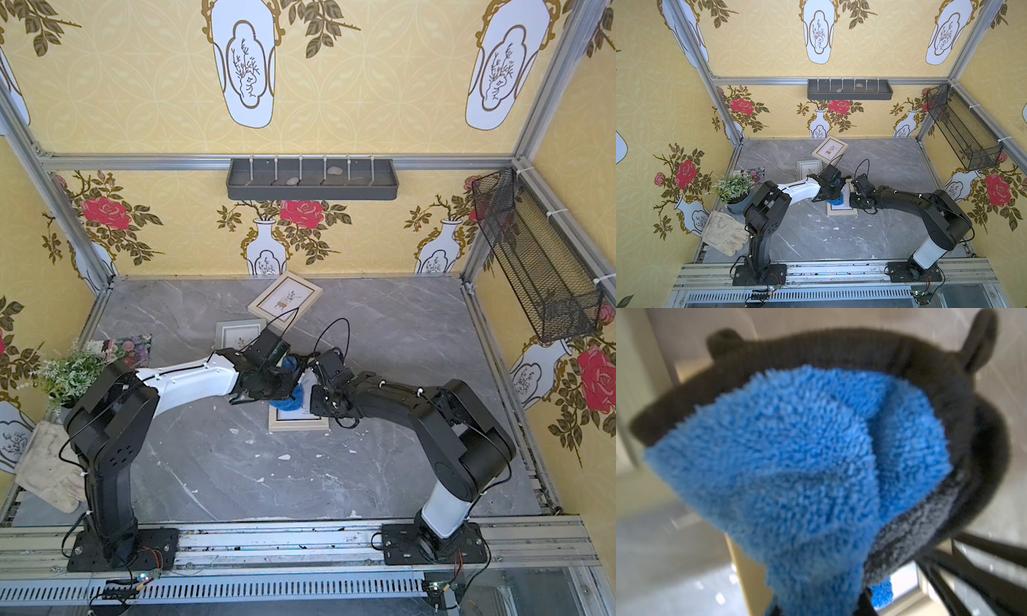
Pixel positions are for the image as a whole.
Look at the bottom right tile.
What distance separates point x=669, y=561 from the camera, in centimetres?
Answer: about 9.0 centimetres
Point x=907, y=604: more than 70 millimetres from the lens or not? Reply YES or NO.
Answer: YES
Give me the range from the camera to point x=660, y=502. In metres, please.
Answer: about 0.085 metres
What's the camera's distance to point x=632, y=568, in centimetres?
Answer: about 8.5 centimetres
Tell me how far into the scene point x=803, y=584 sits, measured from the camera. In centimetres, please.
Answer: about 5.4 centimetres
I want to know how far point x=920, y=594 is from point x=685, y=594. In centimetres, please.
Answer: about 17.5 centimetres
